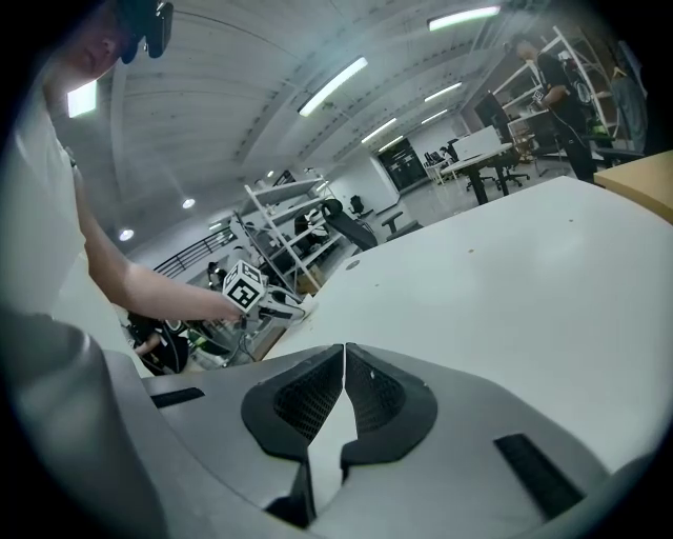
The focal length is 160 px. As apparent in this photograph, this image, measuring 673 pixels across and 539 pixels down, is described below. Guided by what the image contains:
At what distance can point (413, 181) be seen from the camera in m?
5.049

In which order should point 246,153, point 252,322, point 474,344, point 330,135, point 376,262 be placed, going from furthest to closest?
point 330,135
point 246,153
point 376,262
point 252,322
point 474,344

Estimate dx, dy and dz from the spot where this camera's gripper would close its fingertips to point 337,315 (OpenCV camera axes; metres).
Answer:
(-0.008, 0.049, 0.230)

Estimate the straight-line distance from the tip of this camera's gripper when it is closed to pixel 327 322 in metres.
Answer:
0.239

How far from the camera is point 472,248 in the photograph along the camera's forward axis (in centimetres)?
24.4

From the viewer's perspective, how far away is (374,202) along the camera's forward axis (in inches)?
203.47

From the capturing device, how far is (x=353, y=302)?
342 millimetres

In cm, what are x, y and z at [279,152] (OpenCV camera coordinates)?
(-141.2, -253.2, 287.9)

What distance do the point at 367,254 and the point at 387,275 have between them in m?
0.214

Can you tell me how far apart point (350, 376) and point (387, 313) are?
0.169 m

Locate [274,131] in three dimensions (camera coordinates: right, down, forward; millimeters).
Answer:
(-1215, -2415, 2158)

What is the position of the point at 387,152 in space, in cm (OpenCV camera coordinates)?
(155.5, -416.4, 486.6)

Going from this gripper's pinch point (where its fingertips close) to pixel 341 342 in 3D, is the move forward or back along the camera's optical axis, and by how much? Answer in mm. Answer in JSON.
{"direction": "forward", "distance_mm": 148}

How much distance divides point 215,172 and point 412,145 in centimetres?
589.4

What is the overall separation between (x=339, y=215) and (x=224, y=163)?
8.500 ft

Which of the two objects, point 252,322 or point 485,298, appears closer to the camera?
point 485,298

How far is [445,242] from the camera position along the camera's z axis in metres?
0.319

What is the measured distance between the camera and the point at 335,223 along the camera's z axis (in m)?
1.118

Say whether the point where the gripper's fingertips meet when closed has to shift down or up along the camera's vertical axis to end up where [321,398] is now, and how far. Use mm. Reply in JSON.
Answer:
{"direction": "down", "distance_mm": 26}

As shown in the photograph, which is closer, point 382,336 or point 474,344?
point 474,344

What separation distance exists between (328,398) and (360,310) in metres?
0.222

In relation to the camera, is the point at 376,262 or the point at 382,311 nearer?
the point at 382,311

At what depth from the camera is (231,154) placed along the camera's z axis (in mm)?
2023

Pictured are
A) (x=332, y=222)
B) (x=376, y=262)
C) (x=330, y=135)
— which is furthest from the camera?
(x=330, y=135)

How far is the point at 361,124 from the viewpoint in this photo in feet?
11.406

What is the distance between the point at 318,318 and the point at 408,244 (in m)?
0.312

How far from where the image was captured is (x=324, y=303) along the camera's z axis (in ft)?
1.389
